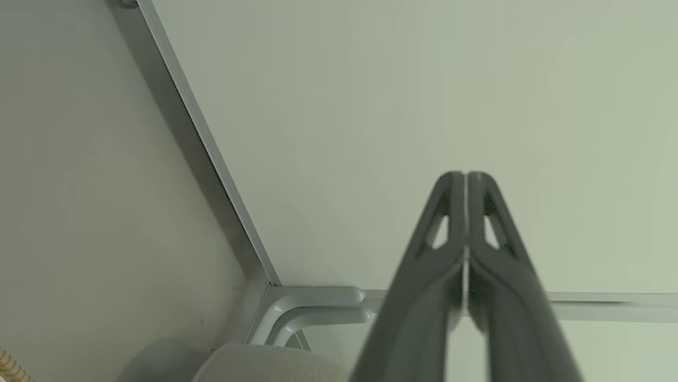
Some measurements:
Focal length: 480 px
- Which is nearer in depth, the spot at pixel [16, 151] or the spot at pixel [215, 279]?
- The spot at pixel [16, 151].
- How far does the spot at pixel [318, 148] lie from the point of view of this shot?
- 72.8 centimetres.
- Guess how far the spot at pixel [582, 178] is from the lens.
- 63.4 centimetres.
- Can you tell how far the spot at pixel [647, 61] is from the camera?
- 49.3 centimetres.
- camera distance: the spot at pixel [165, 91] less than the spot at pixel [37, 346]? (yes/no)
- No.
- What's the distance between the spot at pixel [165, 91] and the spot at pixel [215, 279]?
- 33.9 centimetres.
